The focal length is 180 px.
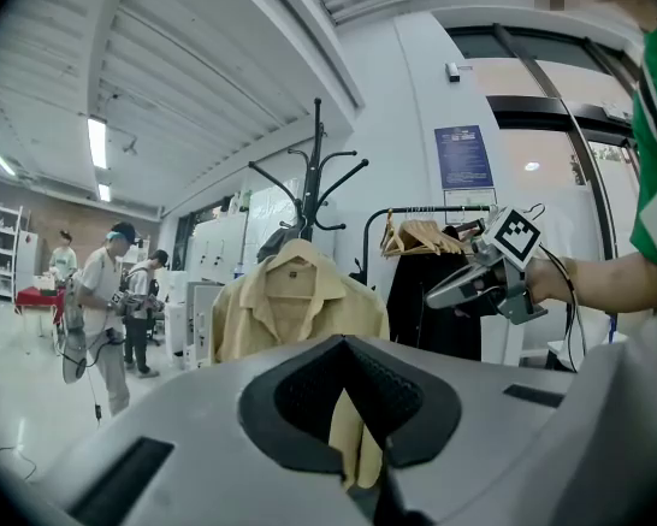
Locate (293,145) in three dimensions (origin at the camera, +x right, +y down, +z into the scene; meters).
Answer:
(-0.360, -1.147, 1.552)

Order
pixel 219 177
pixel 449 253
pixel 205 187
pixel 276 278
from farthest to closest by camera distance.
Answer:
pixel 205 187 → pixel 219 177 → pixel 449 253 → pixel 276 278

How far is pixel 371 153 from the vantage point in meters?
1.145

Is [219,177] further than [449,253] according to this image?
Yes

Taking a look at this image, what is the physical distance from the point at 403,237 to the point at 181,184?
4068 millimetres

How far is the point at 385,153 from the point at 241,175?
188.9 cm

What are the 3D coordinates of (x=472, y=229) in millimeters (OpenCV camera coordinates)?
(656, -144, 682)

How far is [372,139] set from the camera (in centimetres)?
115.1

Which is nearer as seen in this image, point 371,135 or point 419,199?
point 419,199

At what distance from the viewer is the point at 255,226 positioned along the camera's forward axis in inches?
40.42

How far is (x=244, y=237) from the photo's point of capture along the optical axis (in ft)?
3.541

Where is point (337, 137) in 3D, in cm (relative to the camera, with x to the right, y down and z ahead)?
(6.7, -104.6, 131.4)

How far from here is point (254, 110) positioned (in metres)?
1.296

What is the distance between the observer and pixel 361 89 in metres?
1.116

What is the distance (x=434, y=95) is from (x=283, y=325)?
1.700 m

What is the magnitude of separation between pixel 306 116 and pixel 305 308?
1.788 meters

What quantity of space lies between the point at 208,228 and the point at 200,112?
120.1 centimetres

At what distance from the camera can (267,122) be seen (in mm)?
1471

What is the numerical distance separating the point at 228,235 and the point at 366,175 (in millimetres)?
1050

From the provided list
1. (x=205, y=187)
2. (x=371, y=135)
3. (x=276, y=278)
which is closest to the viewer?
(x=276, y=278)

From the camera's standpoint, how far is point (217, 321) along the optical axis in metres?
0.439

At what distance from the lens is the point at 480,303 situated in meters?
0.232
